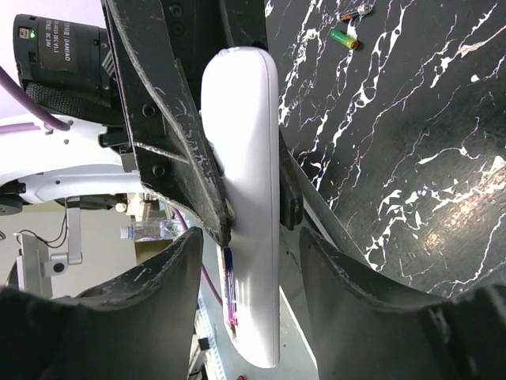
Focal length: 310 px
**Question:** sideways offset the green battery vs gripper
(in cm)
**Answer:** 10.2 cm to the right

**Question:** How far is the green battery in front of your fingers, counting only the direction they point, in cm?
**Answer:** approximately 29.2 cm

